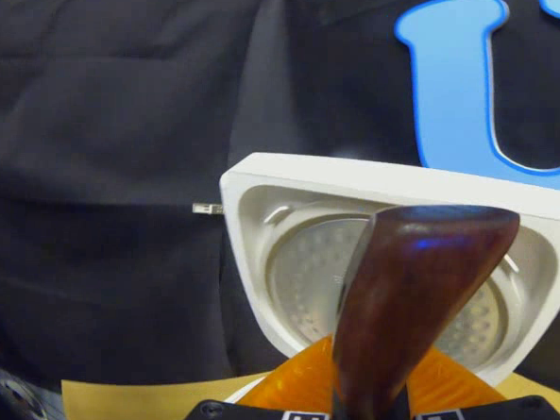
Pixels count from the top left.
Depth comparison between the brown spoon handle seen at (x=415, y=284) and the open lid seen at (x=283, y=210): which is farther? Tell me briefly.
The open lid is further.
Compute the depth of the point at (x=534, y=150) in camera coordinates. In meters, please. Tell me briefly.
0.218 m or so.
I need the actual distance from the open lid seen at (x=283, y=210) to the point at (x=316, y=409), not the on-screen one. In meters, please. Tell me briefly.
They're about 0.133 m apart.
Between the brown spoon handle seen at (x=415, y=284) and the point at (x=534, y=150), what's the distance? In meters, please. Tell me briefly.
0.287 m
Could you work out the distance between the point at (x=281, y=42) and the point at (x=432, y=2)? In meters, please. Tell me briefly.
It comes to 0.440 m.
Can you tell how far the point at (x=522, y=97) is from the camera? In meters, please. Tell me briefly.
It's about 0.212 m away.
The point at (x=316, y=409) is how far from the camera? In meters, please. Tell me briefly.
Depth: 0.077 m.
Who's closer to the camera, the point at (x=432, y=2) or the point at (x=215, y=103)? Tell me briefly.
The closer one is the point at (x=432, y=2).
